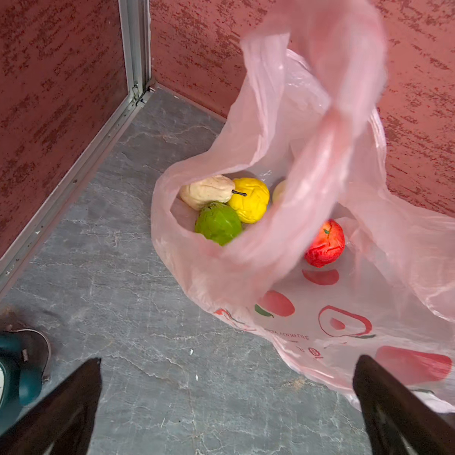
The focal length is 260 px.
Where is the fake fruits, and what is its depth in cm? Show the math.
Position in the image: (249, 198)
Edges: (244, 223), (254, 178)
Size in the image = √((254 - 244)² + (223 - 178)²) = 46 px
Actual size ≈ 6.6 cm
Distance from the camera = focal length × actual size / size in the image = 260 × 6.6 / 46 = 37.3 cm
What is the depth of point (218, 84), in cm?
46.6
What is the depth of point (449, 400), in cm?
18.6
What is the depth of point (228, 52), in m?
0.414
